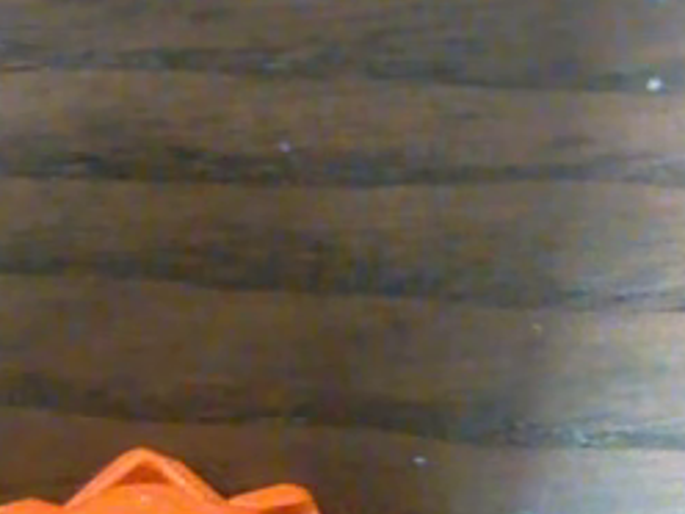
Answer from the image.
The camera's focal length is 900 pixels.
Depth to the surface at (1,379), please. Measure in inches.
Answer: 3.3
How far away does the surface at (468,230) sit from the point where this was shot? Measure in inches.
Answer: 3.5
I'd like the distance from the camera to the surface at (67,227). Measure in inches.
Answer: 3.2
How far is the surface at (487,302) located from the surface at (570,205)? Measure in inches.
Answer: 0.5
